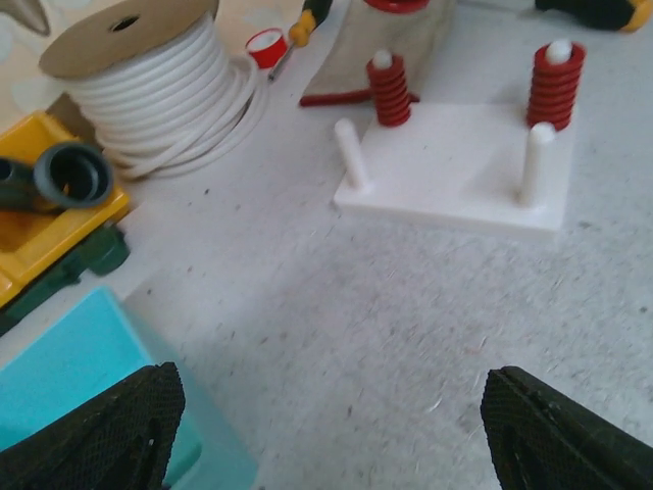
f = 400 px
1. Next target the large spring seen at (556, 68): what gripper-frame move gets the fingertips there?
That's 14 centimetres to the right, 7 centimetres up and 21 centimetres forward.
